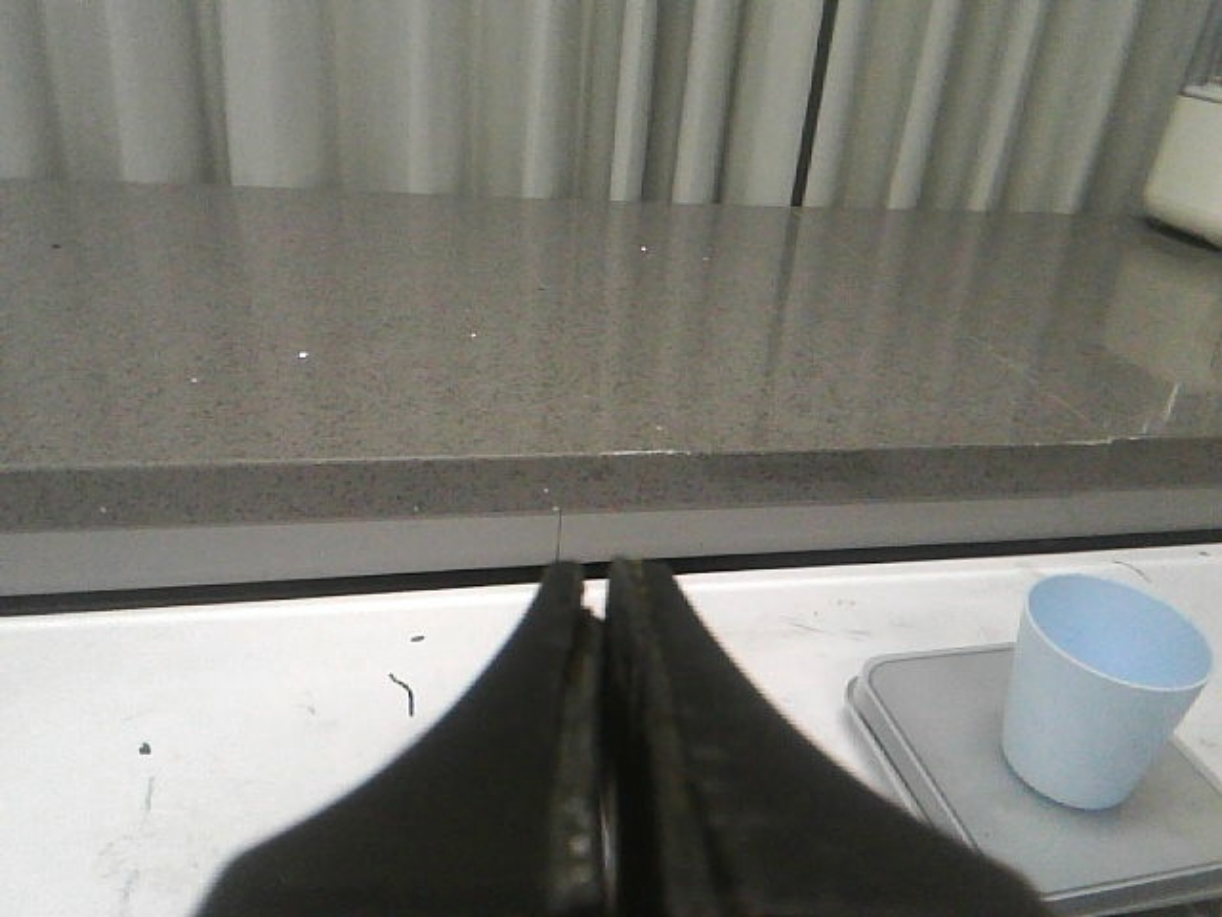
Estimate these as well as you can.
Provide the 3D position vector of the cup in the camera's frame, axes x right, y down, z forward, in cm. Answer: (19.1, 11.1, 38.3)
